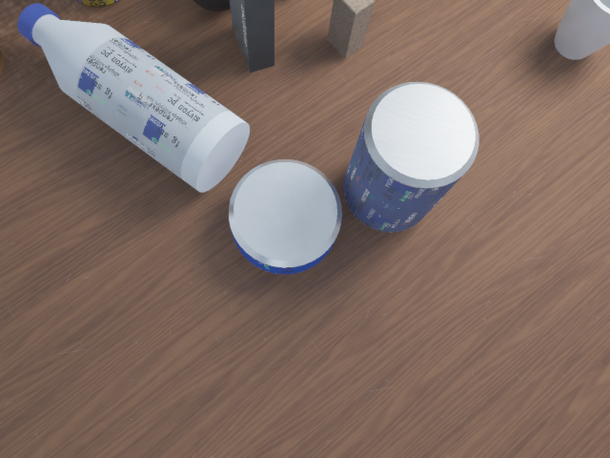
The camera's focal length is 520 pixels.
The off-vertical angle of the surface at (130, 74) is 89°.
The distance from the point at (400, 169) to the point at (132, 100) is 199 millimetres.
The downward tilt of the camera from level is 74°.
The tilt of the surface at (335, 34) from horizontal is 90°.
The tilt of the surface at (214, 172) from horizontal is 90°.
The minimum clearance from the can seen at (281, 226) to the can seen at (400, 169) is 10 millimetres.
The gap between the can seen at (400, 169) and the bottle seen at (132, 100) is 82 millimetres.
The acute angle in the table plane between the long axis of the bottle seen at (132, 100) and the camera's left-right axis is 36°.
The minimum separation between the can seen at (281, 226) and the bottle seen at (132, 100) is 21 millimetres.
